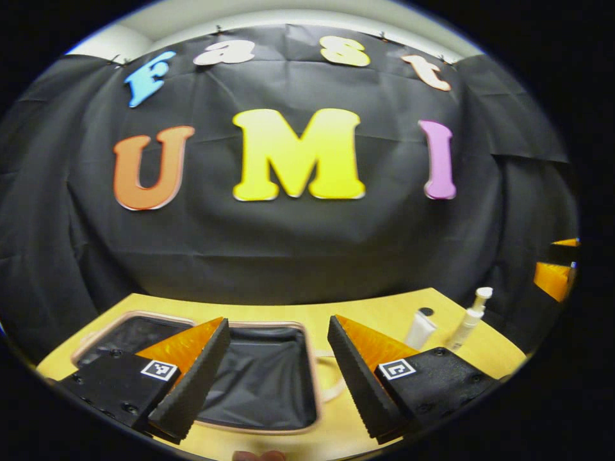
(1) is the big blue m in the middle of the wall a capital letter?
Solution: it is a capital m, but it's yellow rather than blue.
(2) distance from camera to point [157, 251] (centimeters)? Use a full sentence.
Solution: The depth of point [157, 251] is 47.4cm.
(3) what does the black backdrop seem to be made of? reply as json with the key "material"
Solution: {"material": "fabric"}
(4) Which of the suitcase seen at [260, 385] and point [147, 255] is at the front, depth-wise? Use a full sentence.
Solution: Between the suitcase seen at [260, 385] and point [147, 255], the lens is nearest to the suitcase seen at [260, 385].
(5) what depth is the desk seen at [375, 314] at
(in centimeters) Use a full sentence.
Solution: The distance from the camera to the desk seen at [375, 314] comes out to 49.2cm.
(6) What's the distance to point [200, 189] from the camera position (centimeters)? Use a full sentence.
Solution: From the lens, point [200, 189] is about 46.2cm away.
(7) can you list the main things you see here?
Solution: colorful letters, black backdrop, table, open black-lined case, pump bottle, white tube, gripper fingers
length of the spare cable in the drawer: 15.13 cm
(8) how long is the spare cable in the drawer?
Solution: 15.13 cm
